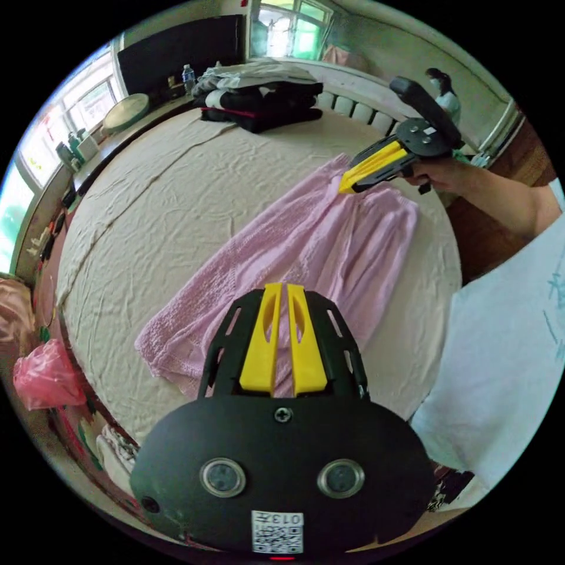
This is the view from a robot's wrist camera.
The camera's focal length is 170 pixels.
Question: The spot at pixel (231, 183) is less than 700 mm from camera, true?
Answer: yes

Question: Which is nearer to the camera, would you say: the spot at pixel (138, 263) or the spot at pixel (376, 199)?
Answer: the spot at pixel (138, 263)

Question: The spot at pixel (187, 192) or the spot at pixel (303, 279): which one is nearer the camera?
Answer: the spot at pixel (303, 279)

Question: what is distance of the spot at pixel (205, 303) to the camera
Measure in mm.
Answer: 213 mm

